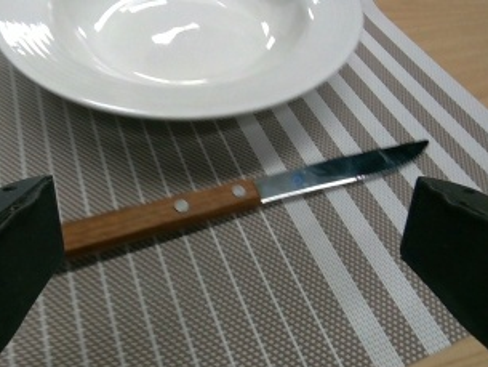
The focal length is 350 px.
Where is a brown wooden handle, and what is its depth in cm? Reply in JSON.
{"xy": [128, 225], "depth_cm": 14.7}
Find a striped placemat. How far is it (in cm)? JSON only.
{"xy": [274, 295], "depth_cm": 14.5}
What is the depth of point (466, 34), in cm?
25.3
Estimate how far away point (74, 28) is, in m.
0.21
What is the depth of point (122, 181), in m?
0.17
